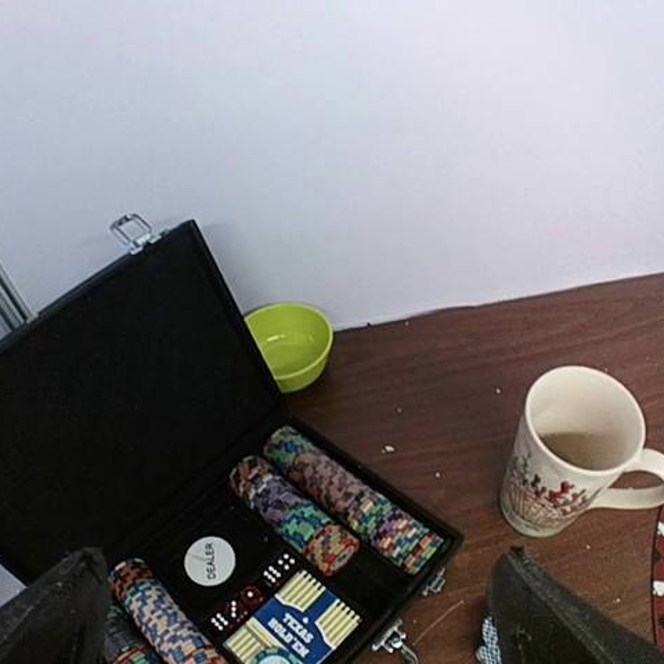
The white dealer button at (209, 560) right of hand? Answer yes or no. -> no
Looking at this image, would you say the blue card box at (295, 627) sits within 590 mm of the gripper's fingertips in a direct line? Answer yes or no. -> yes
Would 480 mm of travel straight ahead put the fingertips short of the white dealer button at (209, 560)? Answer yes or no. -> no
